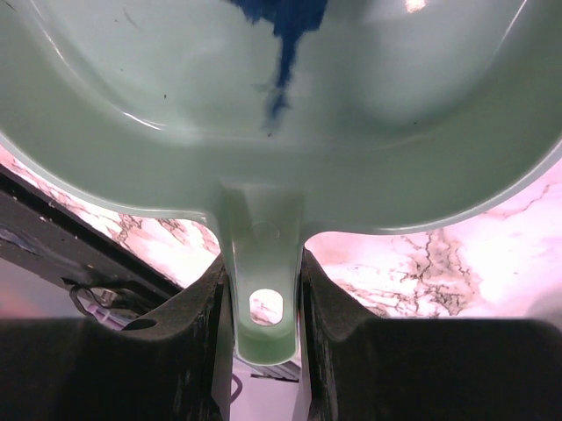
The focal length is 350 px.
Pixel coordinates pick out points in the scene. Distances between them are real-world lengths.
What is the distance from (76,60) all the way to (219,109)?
0.143 ft

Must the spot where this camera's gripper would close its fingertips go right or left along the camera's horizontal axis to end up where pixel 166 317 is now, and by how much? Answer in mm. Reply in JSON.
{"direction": "left", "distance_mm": 21}

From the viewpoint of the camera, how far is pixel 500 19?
0.083 meters

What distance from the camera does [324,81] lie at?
0.102 metres

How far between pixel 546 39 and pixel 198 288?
0.108 metres

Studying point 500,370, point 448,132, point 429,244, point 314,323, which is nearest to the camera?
point 500,370

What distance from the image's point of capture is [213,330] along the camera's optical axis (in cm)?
8.9

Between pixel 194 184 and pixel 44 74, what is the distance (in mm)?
51

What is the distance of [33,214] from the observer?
225mm

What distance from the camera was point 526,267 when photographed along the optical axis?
16.6 cm

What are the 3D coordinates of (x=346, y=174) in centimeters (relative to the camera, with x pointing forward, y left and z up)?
(11.3, -2.1, 1.3)

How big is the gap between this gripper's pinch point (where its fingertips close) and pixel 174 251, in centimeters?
10.5

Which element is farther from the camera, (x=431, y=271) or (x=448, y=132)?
(x=431, y=271)

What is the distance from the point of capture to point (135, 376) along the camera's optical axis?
49mm

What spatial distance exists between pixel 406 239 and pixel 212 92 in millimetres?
111

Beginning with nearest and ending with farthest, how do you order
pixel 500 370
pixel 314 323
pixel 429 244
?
pixel 500 370, pixel 314 323, pixel 429 244

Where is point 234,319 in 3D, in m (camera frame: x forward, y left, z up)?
(0.128, 0.018, -0.040)

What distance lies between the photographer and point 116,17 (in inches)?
3.67

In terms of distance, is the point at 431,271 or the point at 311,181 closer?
the point at 311,181

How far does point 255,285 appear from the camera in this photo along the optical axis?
11.8cm

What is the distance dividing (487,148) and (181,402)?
9.4 centimetres

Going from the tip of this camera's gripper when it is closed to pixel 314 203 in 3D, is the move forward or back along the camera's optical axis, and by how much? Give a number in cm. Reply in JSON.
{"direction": "back", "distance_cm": 4.1}

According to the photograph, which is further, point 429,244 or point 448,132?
point 429,244

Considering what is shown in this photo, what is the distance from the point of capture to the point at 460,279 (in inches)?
7.42

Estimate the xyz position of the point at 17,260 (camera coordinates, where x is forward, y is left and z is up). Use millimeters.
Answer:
(305, 239, -44)

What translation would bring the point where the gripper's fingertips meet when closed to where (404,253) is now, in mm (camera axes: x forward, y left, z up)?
(28, -68, -2)

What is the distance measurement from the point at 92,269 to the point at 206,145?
239 millimetres
